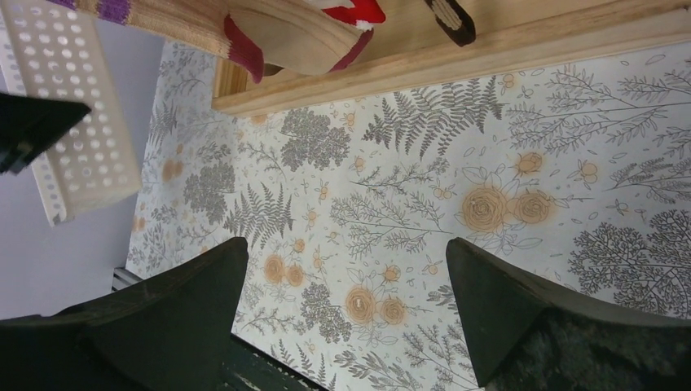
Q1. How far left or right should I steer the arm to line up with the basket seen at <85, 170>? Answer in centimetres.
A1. It's 29.1 cm to the left.

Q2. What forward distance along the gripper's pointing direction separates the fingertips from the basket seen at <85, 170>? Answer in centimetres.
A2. Roughly 18.9 cm ahead of the tips.

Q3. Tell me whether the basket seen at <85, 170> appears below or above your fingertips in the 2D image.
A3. In the 2D image, the basket seen at <85, 170> is above the fingertips.

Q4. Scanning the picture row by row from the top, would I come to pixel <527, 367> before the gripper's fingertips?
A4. No.

